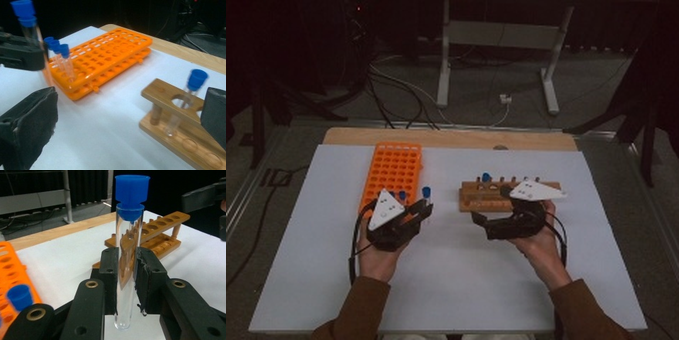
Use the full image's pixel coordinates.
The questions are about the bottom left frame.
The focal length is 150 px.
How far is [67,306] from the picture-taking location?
0.071m

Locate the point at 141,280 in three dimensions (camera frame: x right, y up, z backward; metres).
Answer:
(0.015, -0.014, -0.082)

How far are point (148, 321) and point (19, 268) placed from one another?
0.210 meters

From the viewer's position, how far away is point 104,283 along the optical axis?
3.05 inches

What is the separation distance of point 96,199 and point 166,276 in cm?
265.9

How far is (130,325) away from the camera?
0.220m

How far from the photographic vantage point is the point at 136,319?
228 millimetres

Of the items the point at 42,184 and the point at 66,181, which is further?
the point at 42,184

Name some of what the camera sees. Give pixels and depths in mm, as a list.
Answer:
- blue cap (131, 191): 61 mm
- test tube (128, 258): 78 mm

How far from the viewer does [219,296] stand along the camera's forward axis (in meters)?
0.278

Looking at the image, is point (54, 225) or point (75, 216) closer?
point (54, 225)

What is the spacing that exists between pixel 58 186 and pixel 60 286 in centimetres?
206.4

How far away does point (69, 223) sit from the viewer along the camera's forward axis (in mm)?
1829

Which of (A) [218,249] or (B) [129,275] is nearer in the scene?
(B) [129,275]

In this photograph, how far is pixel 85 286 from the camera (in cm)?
6.9

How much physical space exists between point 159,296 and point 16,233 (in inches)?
73.16

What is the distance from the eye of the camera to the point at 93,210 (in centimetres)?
228.0

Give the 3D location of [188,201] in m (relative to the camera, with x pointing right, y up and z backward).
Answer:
(0.103, 0.073, -0.209)
